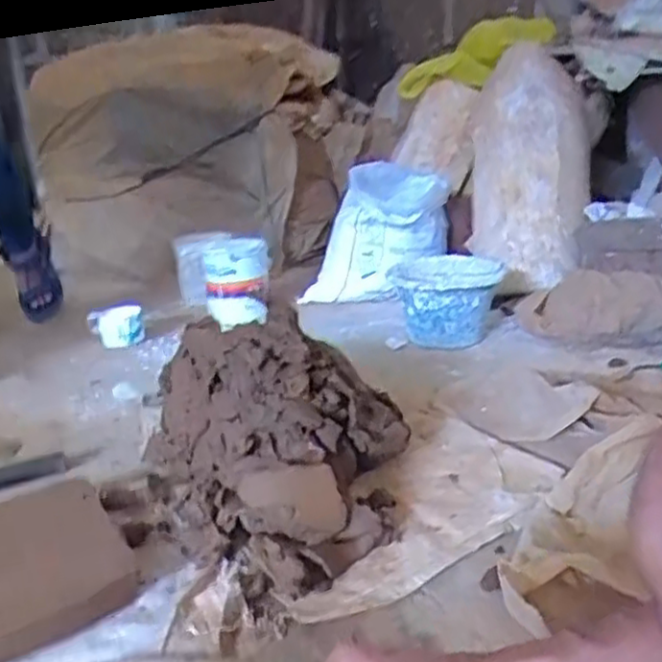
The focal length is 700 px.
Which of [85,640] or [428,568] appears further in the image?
[428,568]

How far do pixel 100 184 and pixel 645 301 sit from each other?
159.6 centimetres

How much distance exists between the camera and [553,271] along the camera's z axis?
1.654 meters

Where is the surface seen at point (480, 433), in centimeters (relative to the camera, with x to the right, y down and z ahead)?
(23.3, 16.0, 110.0)

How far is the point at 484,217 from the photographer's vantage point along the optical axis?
1.714 m

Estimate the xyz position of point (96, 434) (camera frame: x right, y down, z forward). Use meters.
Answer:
(-0.394, 0.173, 1.182)

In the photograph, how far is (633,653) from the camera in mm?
365

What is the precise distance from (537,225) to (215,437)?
1.065m

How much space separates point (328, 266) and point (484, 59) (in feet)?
2.373

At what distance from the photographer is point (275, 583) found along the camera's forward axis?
0.787 meters

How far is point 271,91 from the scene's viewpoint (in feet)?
6.806

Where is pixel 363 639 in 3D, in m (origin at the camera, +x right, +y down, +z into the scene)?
(0.033, 0.320, 0.729)

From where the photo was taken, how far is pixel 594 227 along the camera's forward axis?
1.621 m

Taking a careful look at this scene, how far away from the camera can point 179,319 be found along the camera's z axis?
5.965 feet

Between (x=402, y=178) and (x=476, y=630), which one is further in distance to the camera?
(x=402, y=178)

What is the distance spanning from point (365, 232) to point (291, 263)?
463 mm

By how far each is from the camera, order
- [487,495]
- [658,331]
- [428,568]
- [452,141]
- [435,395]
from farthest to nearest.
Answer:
[452,141] > [658,331] > [435,395] > [487,495] > [428,568]

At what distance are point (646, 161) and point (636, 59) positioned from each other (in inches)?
11.50

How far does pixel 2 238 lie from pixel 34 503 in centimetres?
109.9

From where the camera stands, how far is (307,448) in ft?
2.924

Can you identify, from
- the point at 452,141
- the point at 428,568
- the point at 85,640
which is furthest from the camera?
the point at 452,141

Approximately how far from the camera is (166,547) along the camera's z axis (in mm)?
875

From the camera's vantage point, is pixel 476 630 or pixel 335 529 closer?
pixel 476 630
